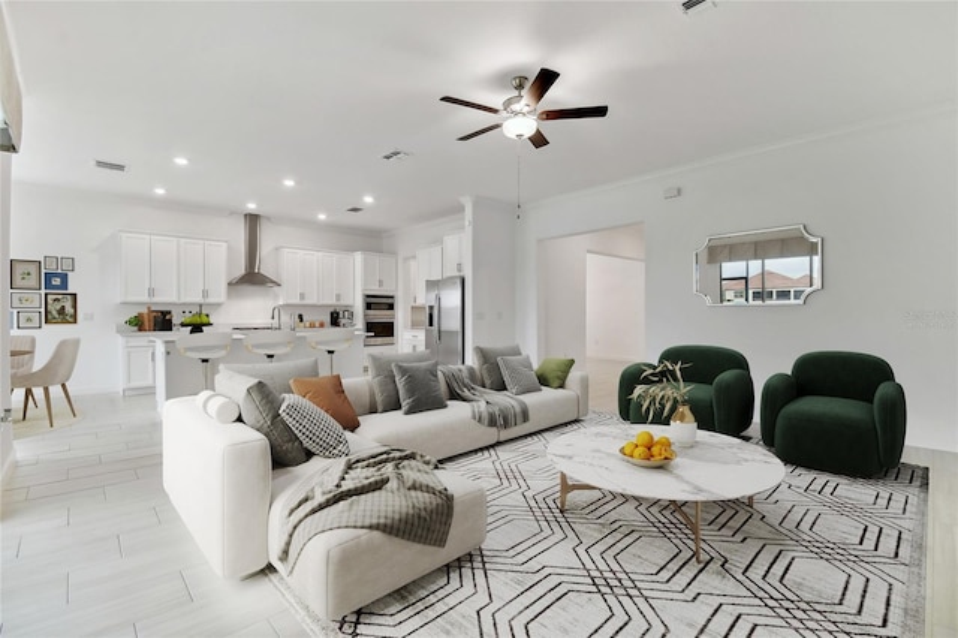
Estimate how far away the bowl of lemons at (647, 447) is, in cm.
242.8
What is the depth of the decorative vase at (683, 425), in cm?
274.8
